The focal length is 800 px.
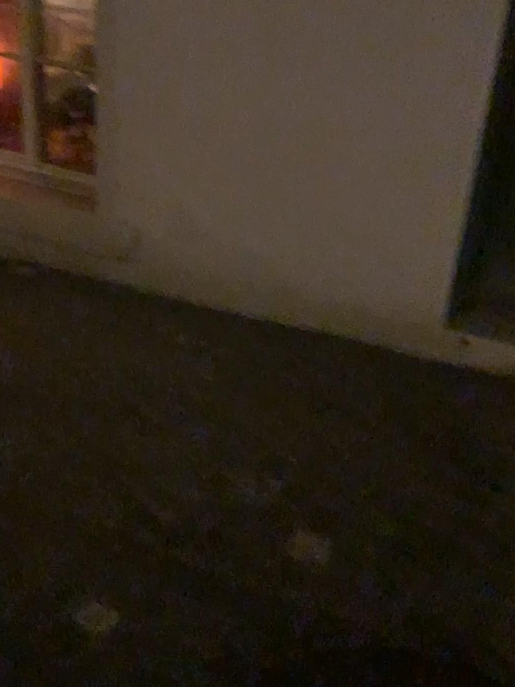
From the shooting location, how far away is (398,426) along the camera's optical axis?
7.88 feet

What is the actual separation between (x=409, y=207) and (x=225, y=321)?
2.62ft

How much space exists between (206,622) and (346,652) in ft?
0.97

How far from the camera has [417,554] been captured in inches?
76.8

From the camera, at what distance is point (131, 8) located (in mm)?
2764

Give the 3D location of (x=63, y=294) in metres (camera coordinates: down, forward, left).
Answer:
(-0.19, 3.11, 0.76)

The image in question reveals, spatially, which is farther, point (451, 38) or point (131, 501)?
point (451, 38)

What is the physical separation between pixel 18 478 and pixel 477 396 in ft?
4.65

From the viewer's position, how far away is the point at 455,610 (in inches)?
71.1

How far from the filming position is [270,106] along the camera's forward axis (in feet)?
8.83

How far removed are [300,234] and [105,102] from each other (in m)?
0.91

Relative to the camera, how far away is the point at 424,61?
2.43 m

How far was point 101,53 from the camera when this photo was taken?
287cm

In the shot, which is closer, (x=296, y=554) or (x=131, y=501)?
(x=296, y=554)

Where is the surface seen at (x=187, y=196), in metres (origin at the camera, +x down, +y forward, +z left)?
(-0.55, 2.97, 0.26)

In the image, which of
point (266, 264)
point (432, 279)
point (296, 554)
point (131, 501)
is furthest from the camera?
point (266, 264)

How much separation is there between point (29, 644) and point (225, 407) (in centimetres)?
100

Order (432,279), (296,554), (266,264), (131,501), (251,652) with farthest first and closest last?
1. (266,264)
2. (432,279)
3. (131,501)
4. (296,554)
5. (251,652)

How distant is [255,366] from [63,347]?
2.20ft

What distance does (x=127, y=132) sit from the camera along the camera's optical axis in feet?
9.75

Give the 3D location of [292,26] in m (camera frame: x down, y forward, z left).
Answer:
(-1.03, 2.55, -0.12)

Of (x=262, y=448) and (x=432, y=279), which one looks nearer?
(x=262, y=448)

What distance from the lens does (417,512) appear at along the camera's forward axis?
2.08m
